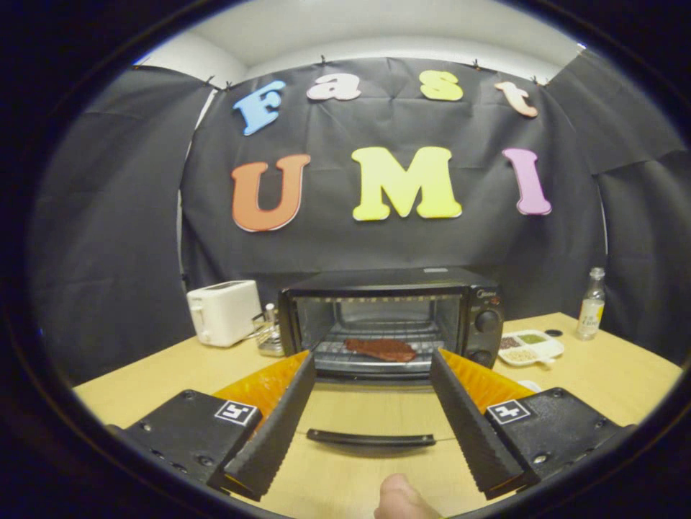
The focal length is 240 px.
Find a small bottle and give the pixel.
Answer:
[591,306]

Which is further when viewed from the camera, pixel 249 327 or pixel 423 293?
pixel 249 327

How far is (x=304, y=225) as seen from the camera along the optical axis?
74.3cm

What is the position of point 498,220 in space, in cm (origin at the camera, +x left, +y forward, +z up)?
(-48.1, 62.8, 15.1)

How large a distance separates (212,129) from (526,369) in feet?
4.710

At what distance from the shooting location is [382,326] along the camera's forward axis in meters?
0.498

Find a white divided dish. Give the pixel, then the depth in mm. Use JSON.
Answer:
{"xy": [531, 348], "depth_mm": 333}

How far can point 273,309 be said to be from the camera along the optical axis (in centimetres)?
41.6

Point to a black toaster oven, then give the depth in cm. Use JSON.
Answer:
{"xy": [391, 318], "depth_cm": 50.6}

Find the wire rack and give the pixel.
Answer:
[368,354]

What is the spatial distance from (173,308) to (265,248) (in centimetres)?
47.9

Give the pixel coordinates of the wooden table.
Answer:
[145,375]

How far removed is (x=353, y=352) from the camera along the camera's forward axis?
38.0cm

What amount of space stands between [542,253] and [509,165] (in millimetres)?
382

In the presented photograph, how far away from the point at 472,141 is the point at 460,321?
2.525 ft

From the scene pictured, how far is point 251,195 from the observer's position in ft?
2.568

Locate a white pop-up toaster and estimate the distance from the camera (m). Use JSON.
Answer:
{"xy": [223, 312], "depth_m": 0.504}

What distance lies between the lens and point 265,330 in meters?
0.539

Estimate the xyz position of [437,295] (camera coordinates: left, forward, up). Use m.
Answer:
(-0.124, 0.297, -0.056)

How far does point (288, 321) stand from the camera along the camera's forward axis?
13.33 inches

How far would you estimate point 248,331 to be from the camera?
581 millimetres

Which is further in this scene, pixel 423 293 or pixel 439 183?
pixel 439 183

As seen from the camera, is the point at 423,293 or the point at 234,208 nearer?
the point at 423,293
